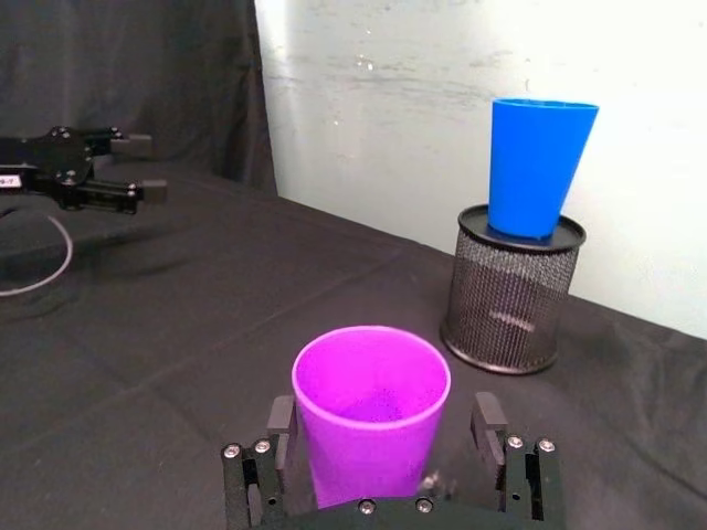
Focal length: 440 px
> At which pixel can you see a purple cup, and how far away, in m?
column 371, row 411, 0.217 m
> The point at column 602, row 396 is how far from the camera? Measure in m.
0.286
